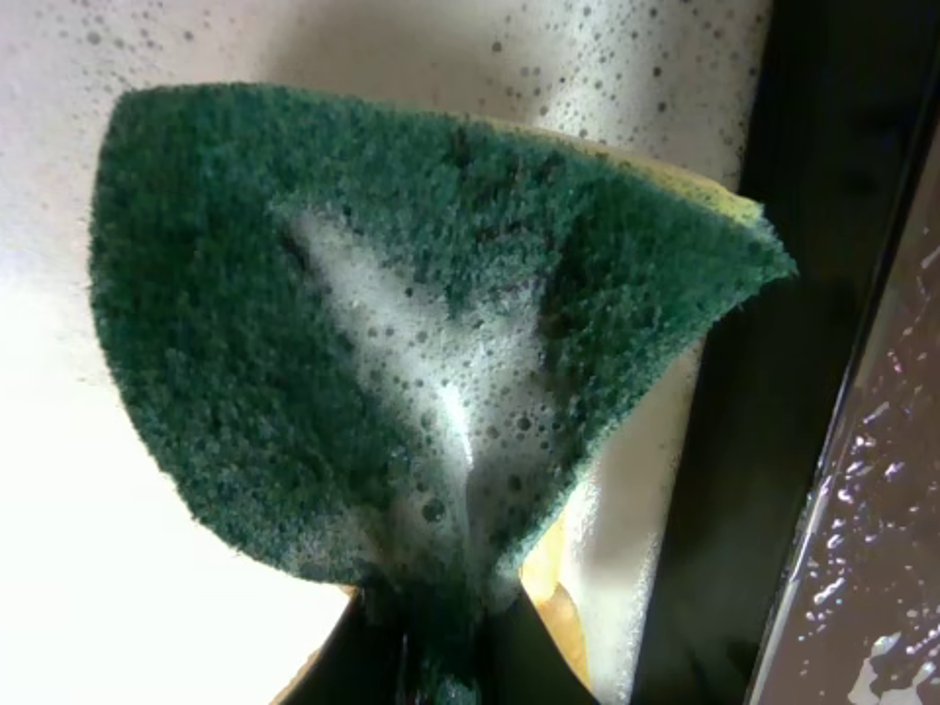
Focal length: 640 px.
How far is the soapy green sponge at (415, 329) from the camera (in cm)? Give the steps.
Actual size ≈ 5.4 cm
Endpoints: (348, 582), (471, 120)
Apparent size = √((471 - 348)² + (582 - 120)²) = 478 px
Depth = focal length × actual size / apparent size = 640 × 5.4 / 478 = 7.2 cm
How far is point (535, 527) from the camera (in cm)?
7.5
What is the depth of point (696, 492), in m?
0.141
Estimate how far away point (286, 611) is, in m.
0.139
